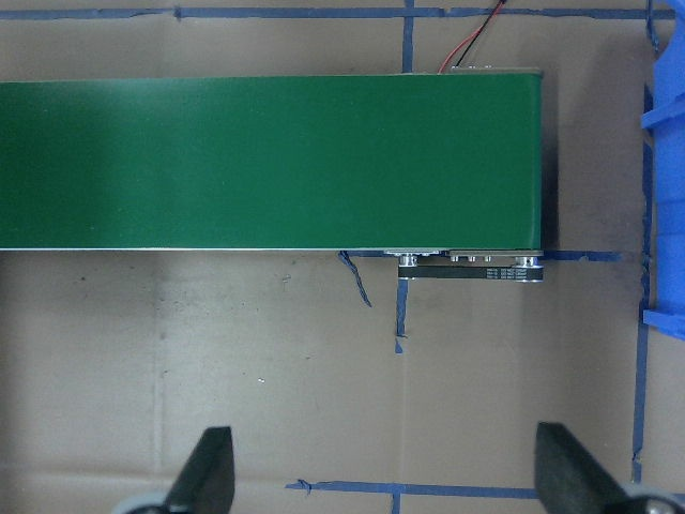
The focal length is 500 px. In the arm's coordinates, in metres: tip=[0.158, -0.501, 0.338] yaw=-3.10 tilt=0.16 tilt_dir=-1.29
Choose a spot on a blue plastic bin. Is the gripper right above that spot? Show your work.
Blue plastic bin: pixel (665, 120)
Spot straight below the gripper: (372, 330)
Offset right in the picture ≈ 0.267 m
Offset up in the picture ≈ 0.189 m
Picture right, in the arm's axes = (cos(yaw), sin(yaw)) = (cos(-3.10), sin(-3.10)) = (-0.999, -0.042)
Picture up, in the arm's axes = (-sin(yaw), cos(yaw)) = (0.042, -0.999)
Move = offset right × picture right + offset up × picture up = 0.267 × (-0.999, -0.042) + 0.189 × (0.042, -0.999) = (-0.259, -0.200) m
Target = tip + move = (0.158, -0.501) + (-0.259, -0.200) = (-0.101, -0.701) m
Distance to move = √((-0.259)² + (-0.200)²) = 0.327 m
Lined up (within 0.02 m)? 0.327 ≥ 0.02, so no
